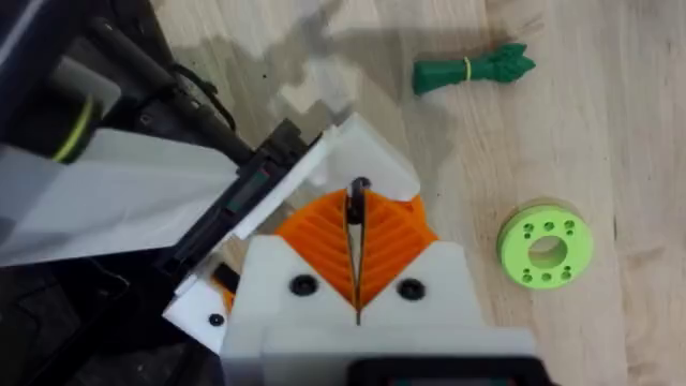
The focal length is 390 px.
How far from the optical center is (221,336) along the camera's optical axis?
0.816 feet

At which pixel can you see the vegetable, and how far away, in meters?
(472,69), 0.337 meters

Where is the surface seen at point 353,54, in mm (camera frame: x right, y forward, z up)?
(5, 360, 123)

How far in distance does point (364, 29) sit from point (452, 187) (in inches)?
6.82

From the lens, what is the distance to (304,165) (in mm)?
192

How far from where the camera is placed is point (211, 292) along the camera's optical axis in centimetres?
24.0

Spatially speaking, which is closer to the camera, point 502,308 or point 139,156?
point 139,156

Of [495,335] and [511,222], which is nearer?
[495,335]

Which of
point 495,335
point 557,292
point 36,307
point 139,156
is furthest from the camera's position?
point 36,307

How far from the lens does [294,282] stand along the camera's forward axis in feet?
0.411

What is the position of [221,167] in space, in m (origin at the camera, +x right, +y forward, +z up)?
(-0.062, 0.193, 0.010)

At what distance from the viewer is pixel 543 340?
44.8 cm

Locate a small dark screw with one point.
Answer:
(358,193)

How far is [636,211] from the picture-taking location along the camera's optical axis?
1.293 feet

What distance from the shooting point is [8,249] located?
5.36 inches

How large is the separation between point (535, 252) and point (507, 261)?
0.125 feet

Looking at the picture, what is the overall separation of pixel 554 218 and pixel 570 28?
173mm

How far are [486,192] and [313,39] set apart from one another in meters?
0.224

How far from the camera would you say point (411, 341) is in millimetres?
101
